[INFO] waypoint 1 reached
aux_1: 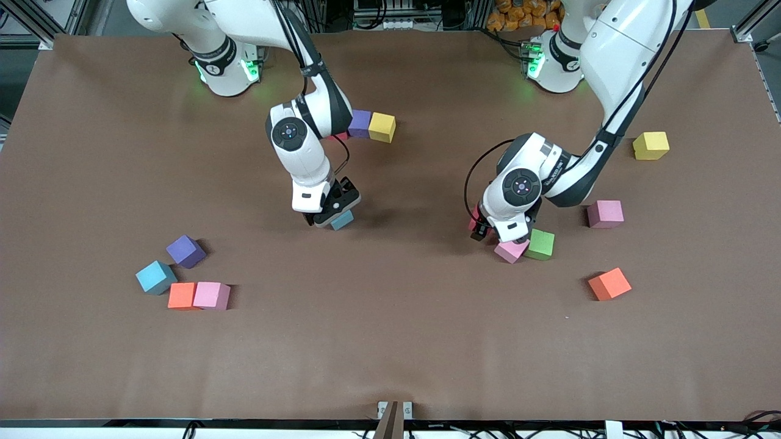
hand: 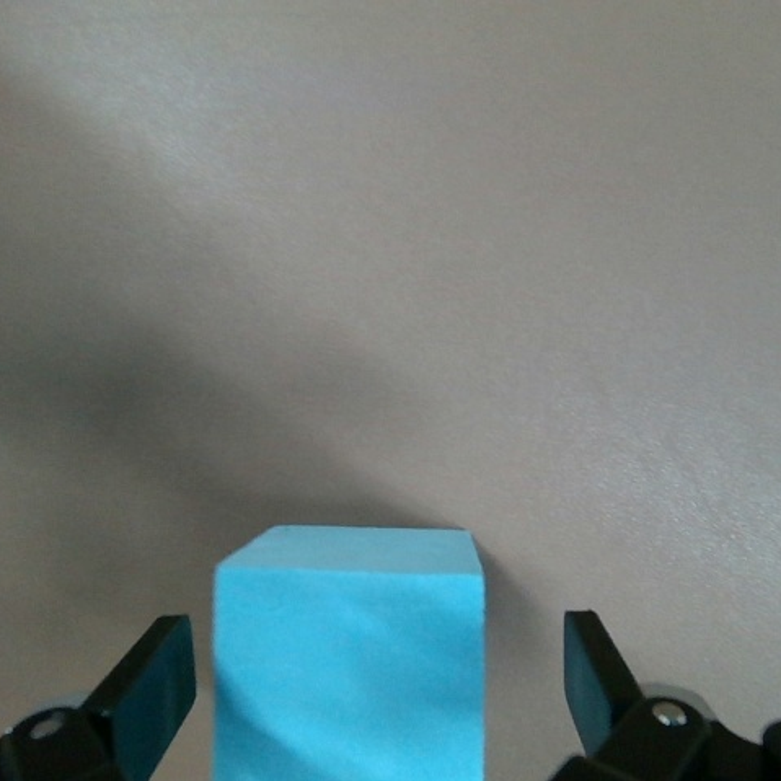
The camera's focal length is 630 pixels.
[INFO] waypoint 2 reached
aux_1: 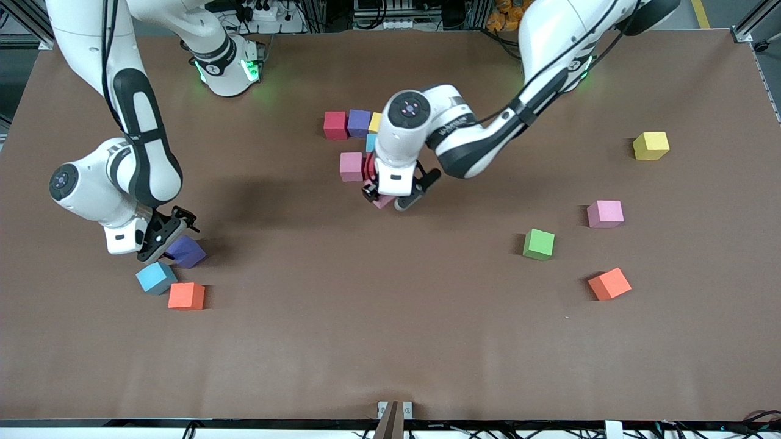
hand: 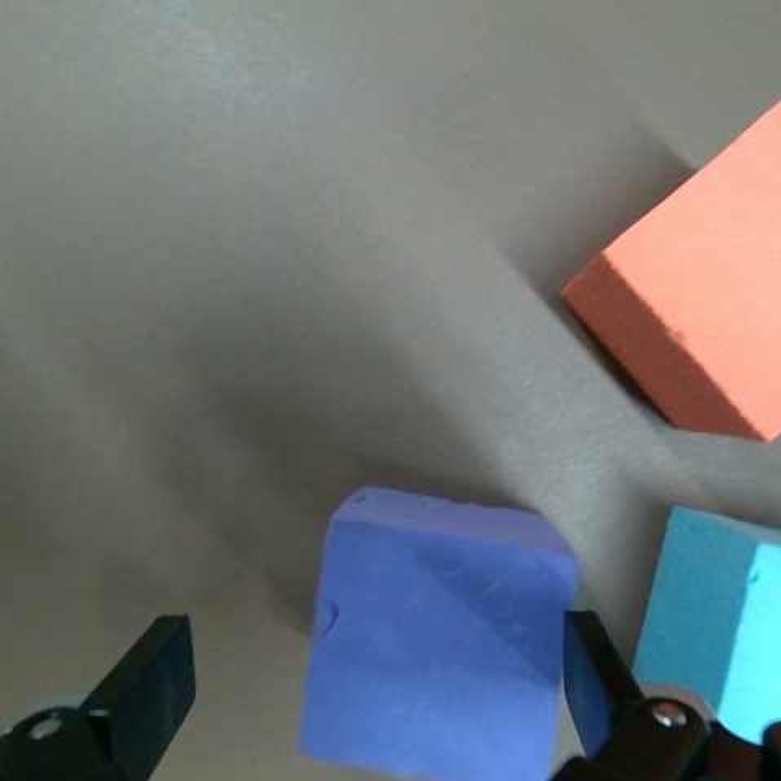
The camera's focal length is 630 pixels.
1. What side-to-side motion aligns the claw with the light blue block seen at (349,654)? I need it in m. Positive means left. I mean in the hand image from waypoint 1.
0.005
